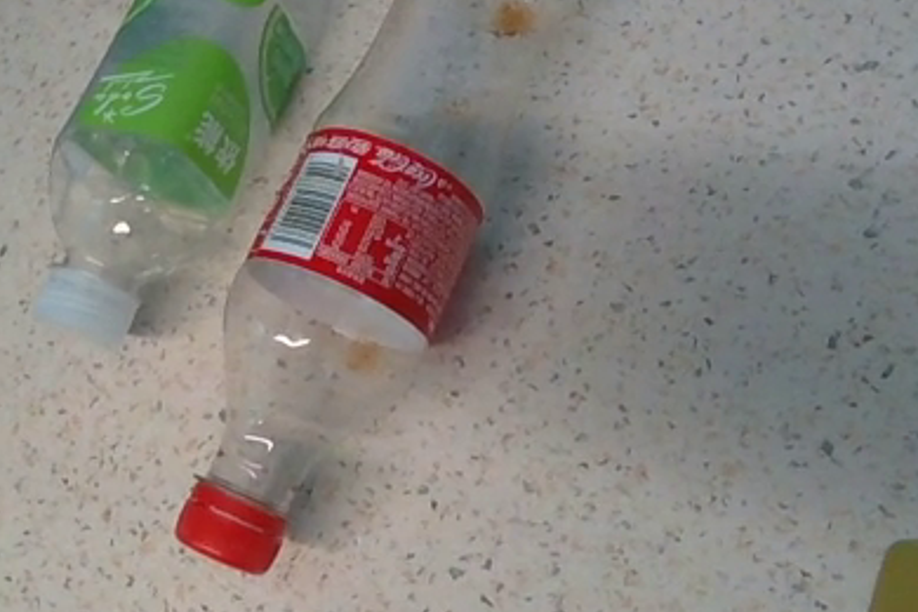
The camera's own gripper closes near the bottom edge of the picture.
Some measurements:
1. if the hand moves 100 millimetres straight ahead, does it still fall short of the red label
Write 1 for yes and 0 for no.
1
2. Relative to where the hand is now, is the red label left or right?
left
